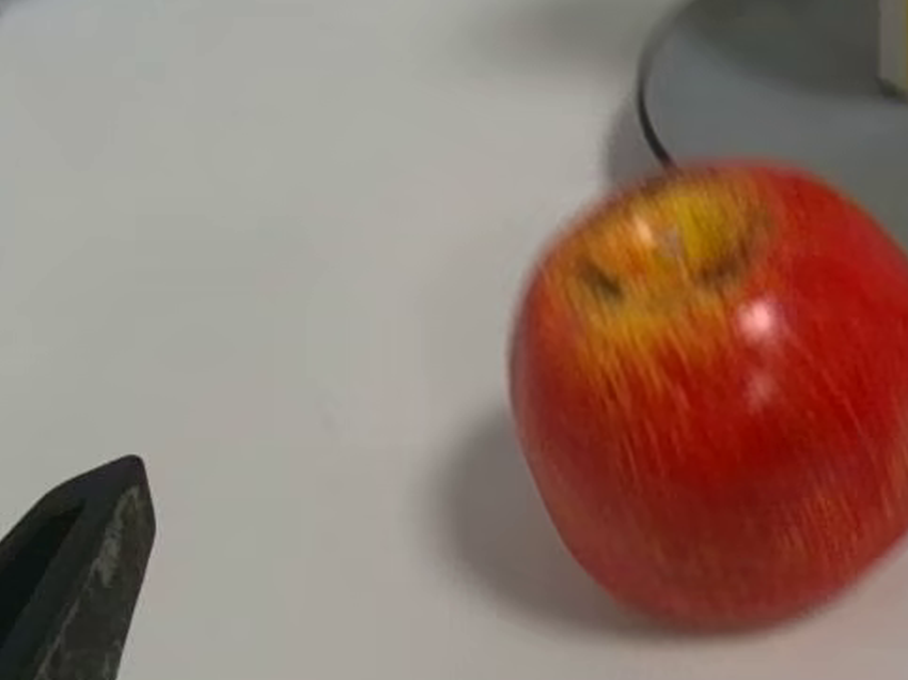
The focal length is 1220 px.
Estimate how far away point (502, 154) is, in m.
0.373
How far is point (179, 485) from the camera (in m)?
0.295
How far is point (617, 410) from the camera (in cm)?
19.4
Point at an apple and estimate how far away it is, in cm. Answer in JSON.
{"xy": [726, 331], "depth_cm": 18.8}
